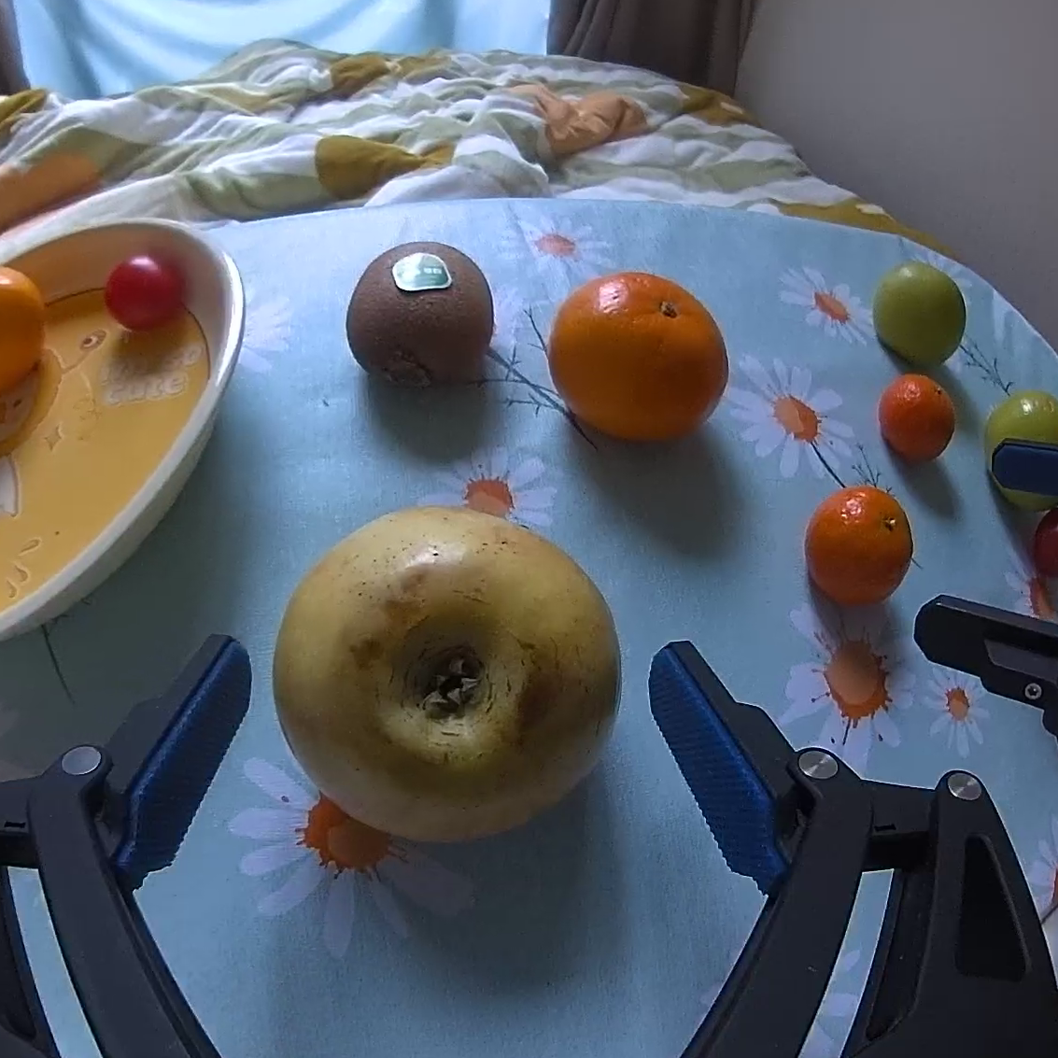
Would the kiwi need a longer hook than the pale apple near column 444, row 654 to pull it in to the camera?
Answer: yes
Which of the pale apple or the kiwi could a straight wire from the camera reach only using the longer length?
Answer: the kiwi
If your backpack had only a little room left, which would be easier to squeeze in: the tomato near column 142, row 291 or the pale apple?
Answer: the tomato
Suppose a sheet of paper hides the photo's right half. Would most of the tomato near column 142, row 291 be hidden?
Answer: no
If the picture were flipped upside down, would the pale apple be below the tomato near column 142, row 291?
Answer: no
Suppose you trimmed away the right half of the picture. Would most of the tomato near column 142, row 291 remain?
Answer: yes
